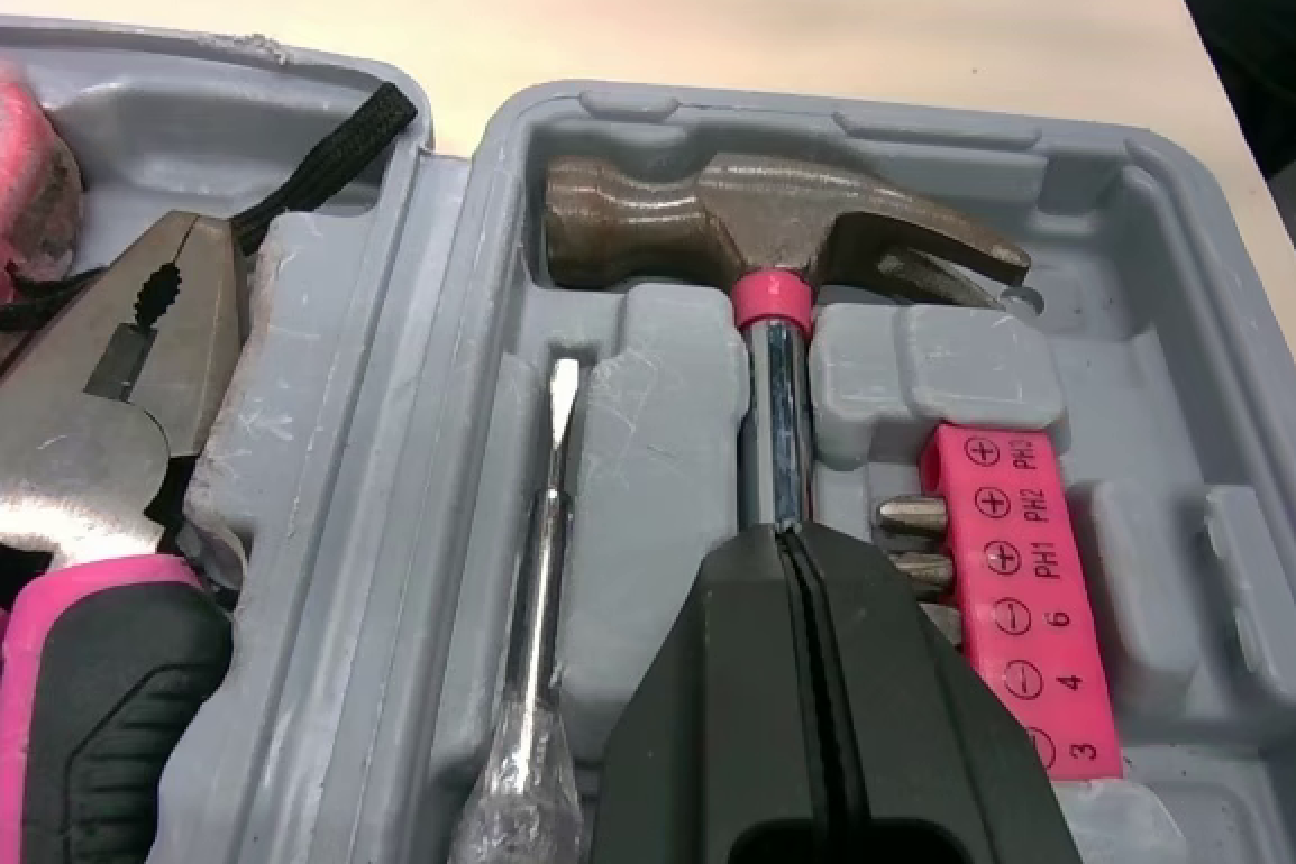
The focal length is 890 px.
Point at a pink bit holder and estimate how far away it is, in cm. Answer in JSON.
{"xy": [1016, 593], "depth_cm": 9.8}
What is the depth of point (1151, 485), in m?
0.11
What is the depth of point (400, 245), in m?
0.12
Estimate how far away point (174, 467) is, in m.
0.10
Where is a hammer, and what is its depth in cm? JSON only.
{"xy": [742, 221], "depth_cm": 12.6}
